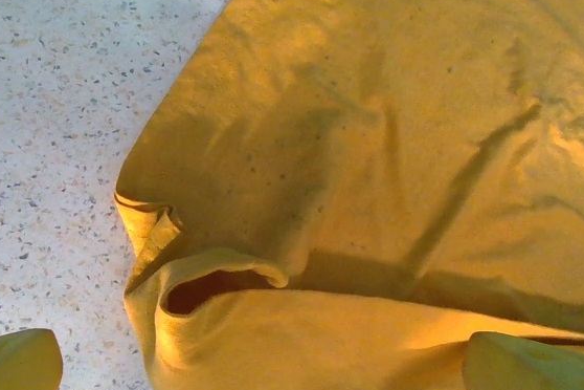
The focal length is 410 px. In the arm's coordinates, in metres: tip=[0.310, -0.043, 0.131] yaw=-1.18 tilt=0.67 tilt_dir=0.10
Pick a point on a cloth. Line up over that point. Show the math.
Cloth: at (353, 193)
Going straight down, the gripper lands at: (218, 318)
Offset right in the image ~ 0.080 m
Offset up in the image ~ 0.062 m
Image right, in the arm's axes = (cos(yaw), sin(yaw)) = (cos(-1.18), sin(-1.18)) = (0.381, -0.925)
Image up, in the arm's axes = (-sin(yaw), cos(yaw)) = (0.925, 0.381)
Move = offset right * image right + offset up * image up = 0.080 * (0.381, -0.925) + 0.062 * (0.925, 0.381) = (0.088, -0.050) m
Target = tip + move = (0.310, -0.043) + (0.088, -0.050) = (0.398, -0.093) m
Length of the move = sqrt(0.088**2 + (-0.050)**2) = 0.101 m
Already lined up (within 0.02 m)? 0.101 >= 0.02, so no
